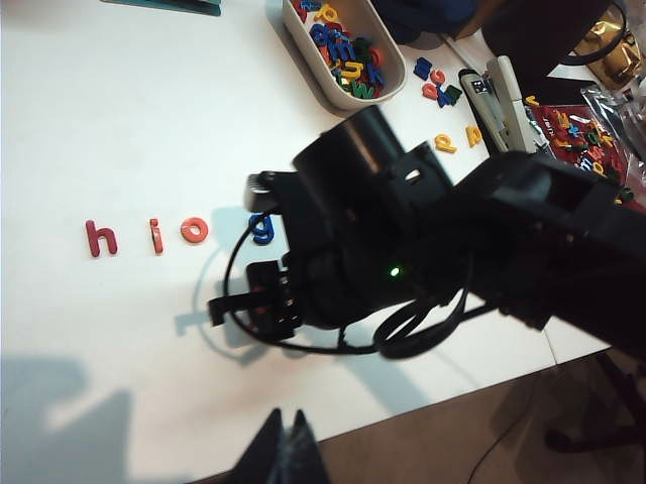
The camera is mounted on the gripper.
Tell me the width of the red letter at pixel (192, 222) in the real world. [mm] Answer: My estimate is 24 millimetres.
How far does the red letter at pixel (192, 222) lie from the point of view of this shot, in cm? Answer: Looks like 43.3 centimetres.
